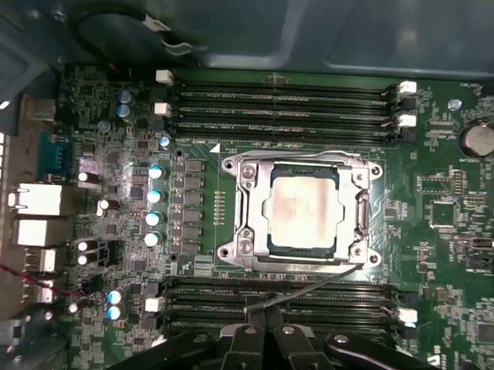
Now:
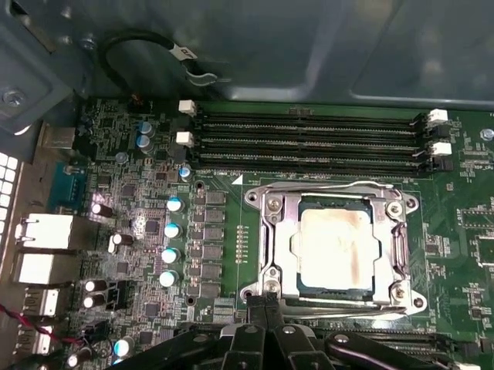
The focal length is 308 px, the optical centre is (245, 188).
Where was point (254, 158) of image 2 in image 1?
[231, 127]
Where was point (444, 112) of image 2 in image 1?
[414, 84]
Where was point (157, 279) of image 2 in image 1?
[142, 239]
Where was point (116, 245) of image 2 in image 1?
[103, 210]
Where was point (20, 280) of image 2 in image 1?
[19, 242]
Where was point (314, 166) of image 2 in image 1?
[287, 135]
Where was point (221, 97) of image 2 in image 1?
[199, 64]
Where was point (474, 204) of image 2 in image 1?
[433, 172]
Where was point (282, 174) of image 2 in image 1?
[257, 143]
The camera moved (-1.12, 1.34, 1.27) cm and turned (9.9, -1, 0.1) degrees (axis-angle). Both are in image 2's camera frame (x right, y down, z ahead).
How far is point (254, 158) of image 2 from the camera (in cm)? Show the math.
In image 1: (231, 127)
Lens distortion: small
Without the rotation = (231, 127) rotated by (-9.9, 1, -0.1) degrees = (237, 181)
Parallax in y = 181 - 158 = 23 px
Pixels from centre = 181 - 188 = -7 px
Depth = (focal length * move down - pixels from centre * move ahead) / parallax = (308 * 1.34 - (-7) * 1.27) / 23 = (412.72 - (-8.89)) / 23 = 421.61 / 23 = 18.3 cm
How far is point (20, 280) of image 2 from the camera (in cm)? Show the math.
In image 1: (19, 242)
Lens distortion: small
Without the rotation = (19, 242) rotated by (-9.9, 1, -0.1) degrees = (17, 298)
Parallax in y = 298 - 280 = 18 px
Pixels from centre = 298 - 188 = 110 px
Depth = (focal length * move down - pixels from centre * move ahead) / parallax = (308 * 1.34 - 110 * 1.27) / 18 = (412.72 - 139.7) / 18 = 273.02 / 18 = 15.2 cm
